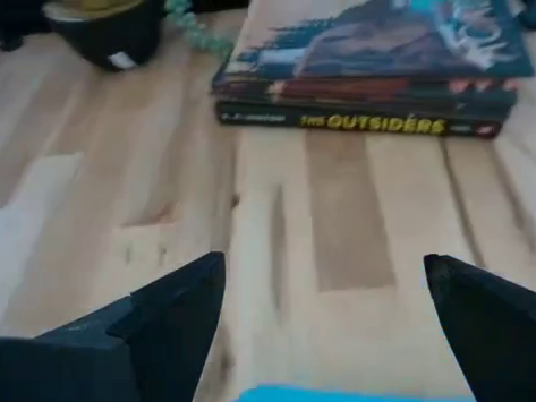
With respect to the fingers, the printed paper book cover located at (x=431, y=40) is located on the right.
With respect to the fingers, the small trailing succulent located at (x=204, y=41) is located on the left.
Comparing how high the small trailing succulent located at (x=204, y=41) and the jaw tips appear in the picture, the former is higher.
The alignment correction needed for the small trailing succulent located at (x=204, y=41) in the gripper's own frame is 11.0 centimeters left and 8.9 centimeters up.
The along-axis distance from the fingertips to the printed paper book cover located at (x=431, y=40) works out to 20.8 centimeters.
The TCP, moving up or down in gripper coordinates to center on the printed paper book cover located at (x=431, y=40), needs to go 8.1 centimeters up.
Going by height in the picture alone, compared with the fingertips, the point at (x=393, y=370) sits lower.
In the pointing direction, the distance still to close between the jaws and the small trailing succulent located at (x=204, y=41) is 32.9 centimeters.
